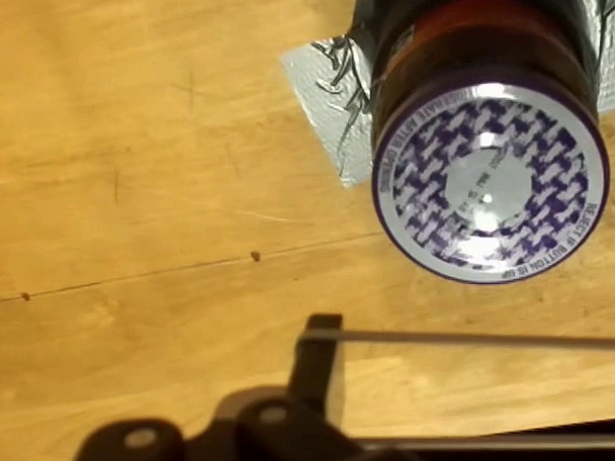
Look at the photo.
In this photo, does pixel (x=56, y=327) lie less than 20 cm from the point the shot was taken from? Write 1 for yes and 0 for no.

0

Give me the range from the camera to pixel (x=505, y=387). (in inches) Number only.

16.3

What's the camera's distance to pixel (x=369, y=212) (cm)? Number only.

36.7

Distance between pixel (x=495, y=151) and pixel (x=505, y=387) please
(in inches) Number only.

9.9

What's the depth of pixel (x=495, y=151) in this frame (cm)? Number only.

19.7

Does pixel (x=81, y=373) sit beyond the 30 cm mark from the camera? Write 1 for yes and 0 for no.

1

